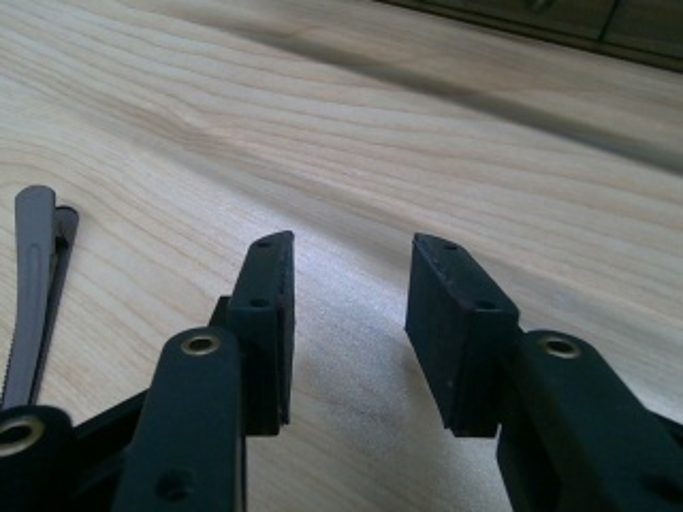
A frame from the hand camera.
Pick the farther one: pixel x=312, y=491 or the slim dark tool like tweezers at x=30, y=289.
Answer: The slim dark tool like tweezers at x=30, y=289.
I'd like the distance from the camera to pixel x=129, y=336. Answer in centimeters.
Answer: Roughly 12 centimeters.
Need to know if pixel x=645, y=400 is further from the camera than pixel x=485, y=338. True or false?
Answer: True.
